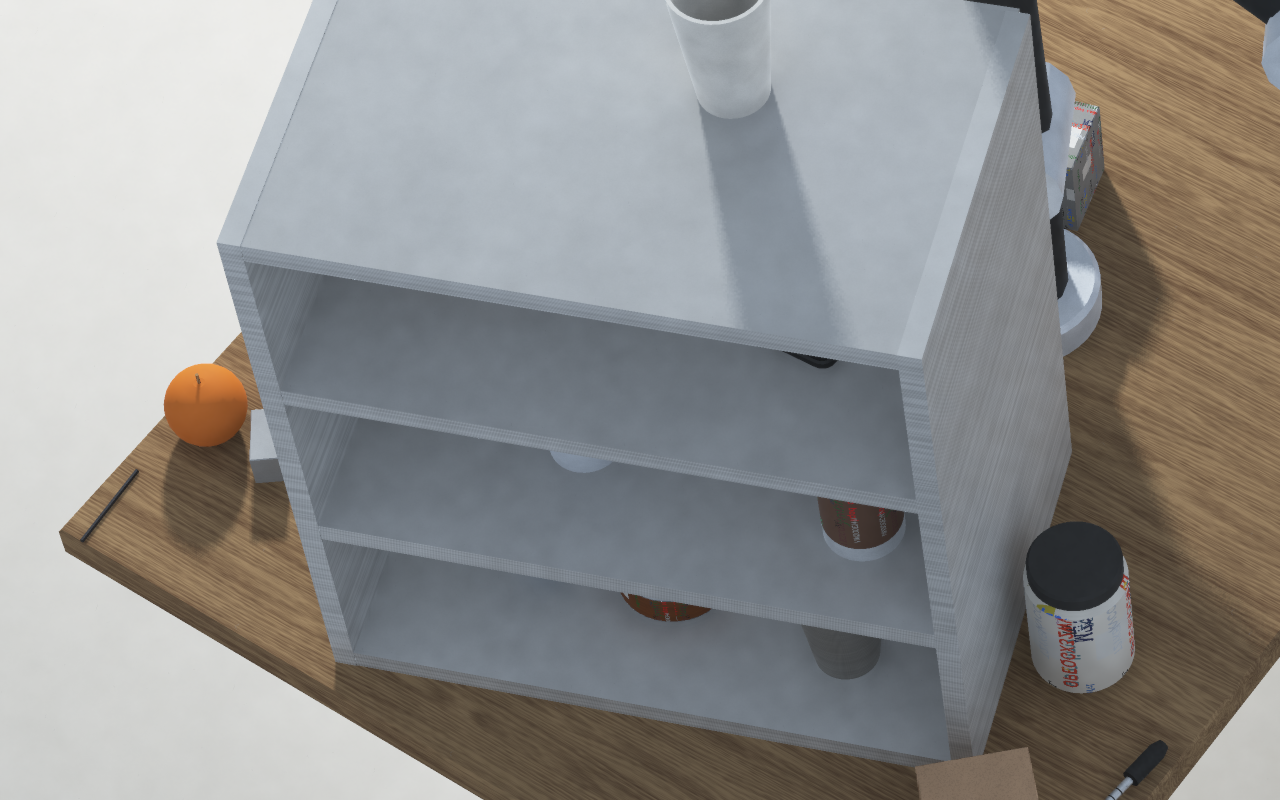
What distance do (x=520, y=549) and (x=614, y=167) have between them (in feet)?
1.136

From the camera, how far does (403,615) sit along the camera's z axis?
4.276 metres

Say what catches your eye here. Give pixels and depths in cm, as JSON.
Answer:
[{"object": "jar", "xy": [1078, 607], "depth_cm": 410.2}]

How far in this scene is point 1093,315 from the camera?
4355 millimetres

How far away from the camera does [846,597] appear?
4.048 m

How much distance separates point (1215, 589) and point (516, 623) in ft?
1.629

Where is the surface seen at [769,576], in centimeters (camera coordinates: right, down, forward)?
(8.8, 12.0, 406.5)

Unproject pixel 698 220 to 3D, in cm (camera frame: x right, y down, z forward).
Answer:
(3.8, -11.5, 384.1)

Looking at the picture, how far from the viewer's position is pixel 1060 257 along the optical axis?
431.8 cm

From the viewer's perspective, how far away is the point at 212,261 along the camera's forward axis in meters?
5.470

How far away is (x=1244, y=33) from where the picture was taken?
177.84 inches

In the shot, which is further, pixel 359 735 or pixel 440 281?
pixel 359 735

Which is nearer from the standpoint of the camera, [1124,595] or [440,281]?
[440,281]

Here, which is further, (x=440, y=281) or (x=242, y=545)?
(x=242, y=545)

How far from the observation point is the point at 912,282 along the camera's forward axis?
379.3 cm

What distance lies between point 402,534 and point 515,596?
0.178 metres

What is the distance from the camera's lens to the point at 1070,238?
172.45 inches

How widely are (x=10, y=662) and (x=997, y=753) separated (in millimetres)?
1403
